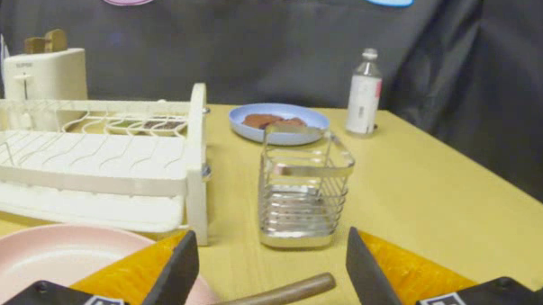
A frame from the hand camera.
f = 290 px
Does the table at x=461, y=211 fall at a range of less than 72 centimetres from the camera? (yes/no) yes
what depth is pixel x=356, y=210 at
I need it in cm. 31.3 centimetres
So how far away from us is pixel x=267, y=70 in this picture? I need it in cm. 81.3 centimetres
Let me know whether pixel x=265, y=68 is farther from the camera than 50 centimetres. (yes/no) yes
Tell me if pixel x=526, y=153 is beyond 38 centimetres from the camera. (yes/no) yes
